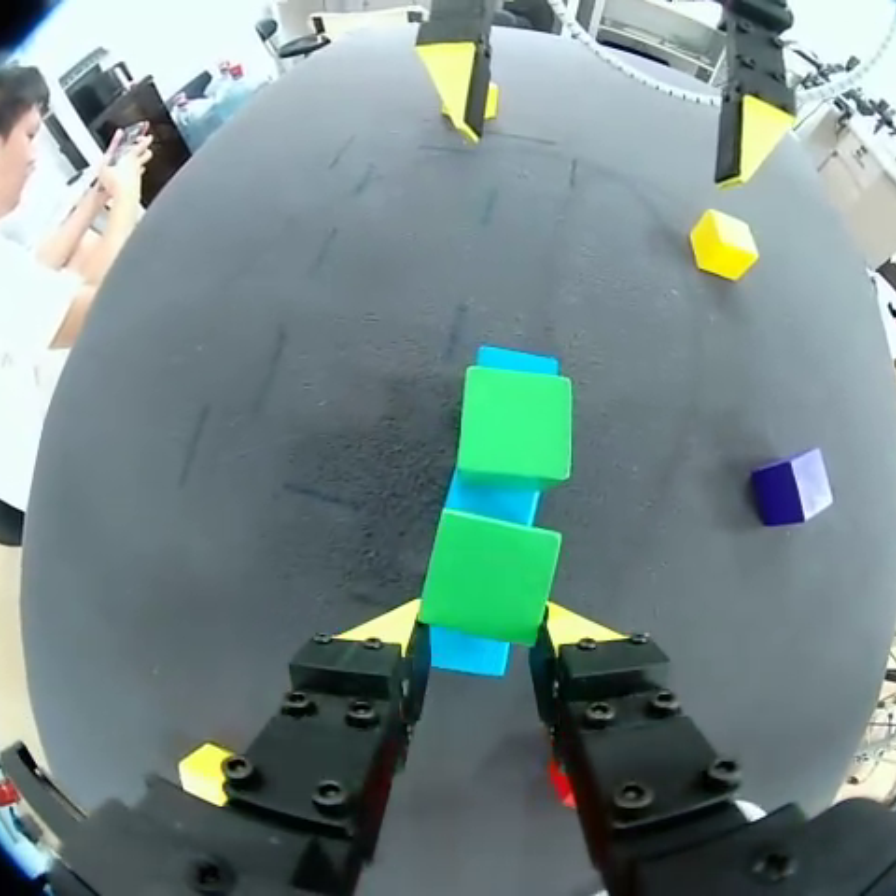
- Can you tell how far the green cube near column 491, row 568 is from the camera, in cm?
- 9.2 cm
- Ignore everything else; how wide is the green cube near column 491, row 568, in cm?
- 2.9 cm
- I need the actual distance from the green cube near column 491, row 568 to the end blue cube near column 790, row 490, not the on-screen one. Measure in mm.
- 152 mm
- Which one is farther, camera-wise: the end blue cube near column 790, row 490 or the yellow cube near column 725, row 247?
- the yellow cube
